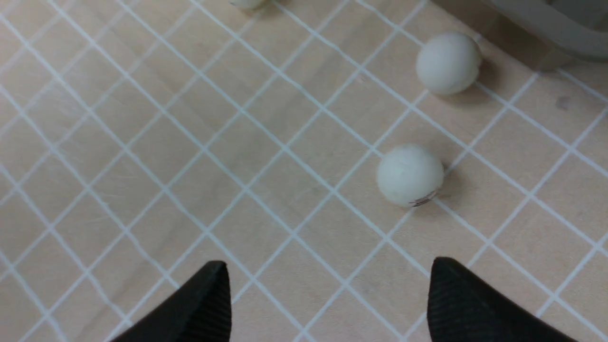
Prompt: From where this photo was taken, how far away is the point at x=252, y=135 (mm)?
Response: 320

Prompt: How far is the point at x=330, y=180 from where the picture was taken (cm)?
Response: 30.1

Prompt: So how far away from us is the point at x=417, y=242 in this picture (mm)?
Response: 281

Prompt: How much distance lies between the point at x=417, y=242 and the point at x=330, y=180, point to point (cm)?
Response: 7.2

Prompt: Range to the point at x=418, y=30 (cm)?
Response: 31.9

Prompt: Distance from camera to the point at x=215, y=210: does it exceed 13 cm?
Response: Yep

